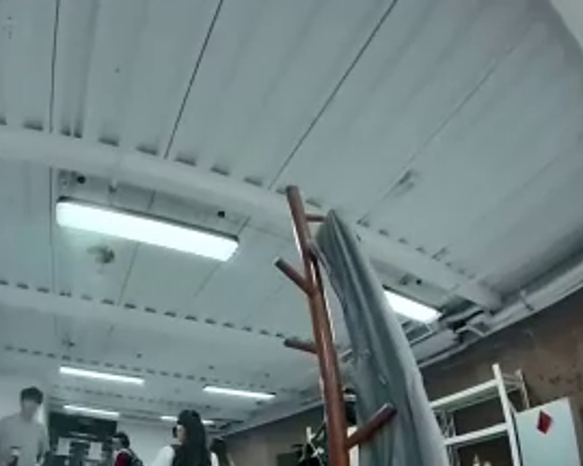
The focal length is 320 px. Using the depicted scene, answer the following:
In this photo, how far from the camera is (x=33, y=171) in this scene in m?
1.711

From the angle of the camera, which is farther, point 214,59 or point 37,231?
point 37,231

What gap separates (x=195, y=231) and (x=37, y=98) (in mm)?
1211

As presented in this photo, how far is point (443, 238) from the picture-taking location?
10.066 feet

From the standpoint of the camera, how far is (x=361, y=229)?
9.045ft

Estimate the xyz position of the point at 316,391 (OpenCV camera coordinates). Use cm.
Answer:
(51.0, 241.9, 492.1)

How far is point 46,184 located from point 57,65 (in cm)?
84.0

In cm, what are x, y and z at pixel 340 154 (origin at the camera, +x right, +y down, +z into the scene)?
(31.4, -49.6, 223.0)

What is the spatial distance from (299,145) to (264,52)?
0.610 meters

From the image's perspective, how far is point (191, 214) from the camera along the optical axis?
233.7 centimetres

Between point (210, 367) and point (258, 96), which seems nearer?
point (258, 96)

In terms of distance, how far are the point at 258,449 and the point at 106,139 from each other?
4782 mm

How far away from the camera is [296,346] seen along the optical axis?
0.607 metres

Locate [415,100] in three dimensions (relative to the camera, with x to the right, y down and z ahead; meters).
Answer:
(0.747, -0.775, 2.036)

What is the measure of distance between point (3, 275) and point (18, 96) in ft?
6.345

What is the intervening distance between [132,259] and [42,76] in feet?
5.324

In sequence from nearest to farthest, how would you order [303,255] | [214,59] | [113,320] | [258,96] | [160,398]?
[303,255], [214,59], [258,96], [113,320], [160,398]

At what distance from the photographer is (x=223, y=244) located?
2078 mm

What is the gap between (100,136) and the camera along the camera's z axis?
1729 millimetres

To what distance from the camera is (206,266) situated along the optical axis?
2802 mm

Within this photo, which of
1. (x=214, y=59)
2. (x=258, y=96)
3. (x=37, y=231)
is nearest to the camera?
(x=214, y=59)

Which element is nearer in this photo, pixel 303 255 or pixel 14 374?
pixel 303 255

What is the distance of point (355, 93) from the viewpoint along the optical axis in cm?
194.6
